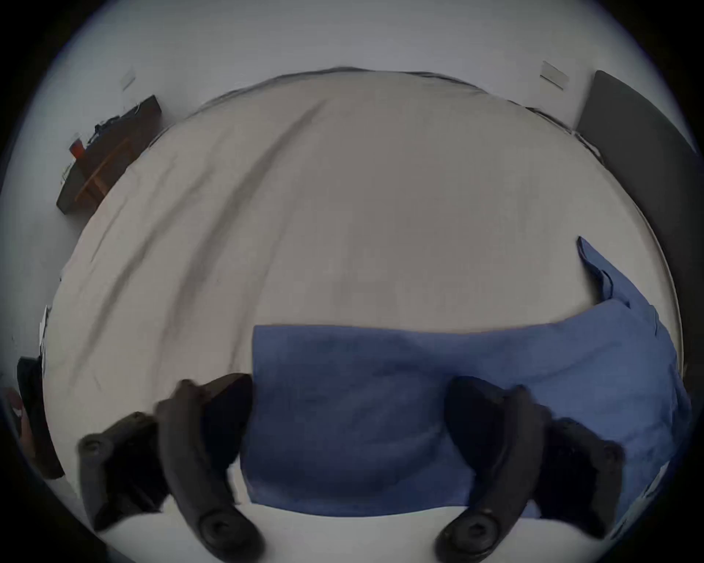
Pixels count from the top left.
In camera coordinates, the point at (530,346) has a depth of 8.9 centimeters.
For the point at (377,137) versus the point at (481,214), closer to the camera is the point at (481,214).
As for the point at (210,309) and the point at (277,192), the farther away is the point at (277,192).
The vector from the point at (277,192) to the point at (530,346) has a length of 20.7 centimeters.
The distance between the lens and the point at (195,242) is 13.3 centimeters.
